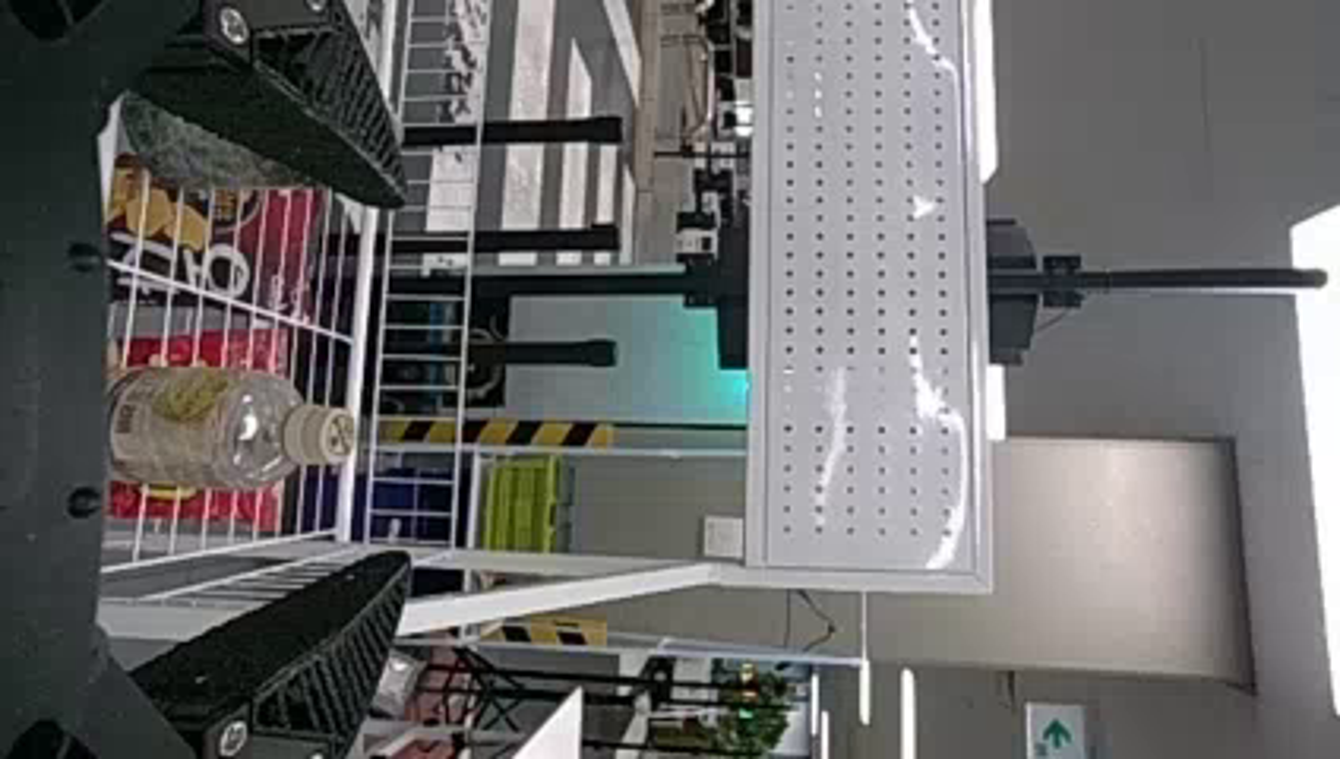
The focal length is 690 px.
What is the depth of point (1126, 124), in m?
2.71
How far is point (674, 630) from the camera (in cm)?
209.3
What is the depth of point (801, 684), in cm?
597.3
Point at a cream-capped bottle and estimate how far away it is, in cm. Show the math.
Pixel: (200, 425)
Opposite edges: (232, 368), (232, 488)
Size in pixels = 488 − 368 = 120 px
Physical size ≈ 6.1 cm
Depth = focal length × physical size / size in pixels = 690 × 6.1 / 120 = 35.1 cm
